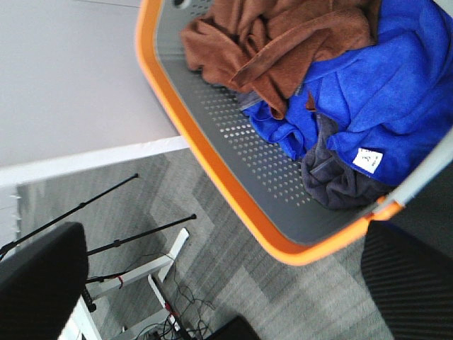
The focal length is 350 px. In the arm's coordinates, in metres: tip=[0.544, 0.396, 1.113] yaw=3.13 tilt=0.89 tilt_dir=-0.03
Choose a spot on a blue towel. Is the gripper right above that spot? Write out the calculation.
Blue towel: at (396, 78)
Spot straight below the gripper: (433, 148)
Error right in the picture ≈ -0.083 m
Error up in the picture ≈ 0.027 m
Picture right, in the arm's axes = (cos(yaw), sin(yaw)) = (cos(3.13), sin(3.13)) = (-1.000, 0.012)
Picture up, in the arm's axes = (-sin(yaw), cos(yaw)) = (-0.012, -1.000)
Move = error right × picture right + error up × picture up = -0.083 × (-1.000, 0.012) + 0.027 × (-0.012, -1.000) = (0.083, -0.028) m
Target = tip + move = (0.544, 0.396) + (0.083, -0.028) = (0.627, 0.368) m
Distance to move = √(0.083² + (-0.028)²) = 0.088 m
Lined up (within 0.02 m)? 0.088 ≥ 0.02, so no
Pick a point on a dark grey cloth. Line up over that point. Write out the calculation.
Dark grey cloth: at (340, 180)
Spot straight below the gripper: (433, 148)
Error right in the picture ≈ -0.124 m
Error up in the picture ≈ -0.097 m
Picture right, in the arm's axes = (cos(yaw), sin(yaw)) = (cos(3.13), sin(3.13)) = (-1.000, 0.012)
Picture up, in the arm's axes = (-sin(yaw), cos(yaw)) = (-0.012, -1.000)
Move = error right × picture right + error up × picture up = -0.124 × (-1.000, 0.012) + (-0.097) × (-0.012, -1.000) = (0.125, 0.096) m
Target = tip + move = (0.544, 0.396) + (0.125, 0.096) = (0.669, 0.492) m
Distance to move = √(0.125² + 0.096²) = 0.158 m
Lined up already (within 0.02 m)? 0.158 ≥ 0.02, so no
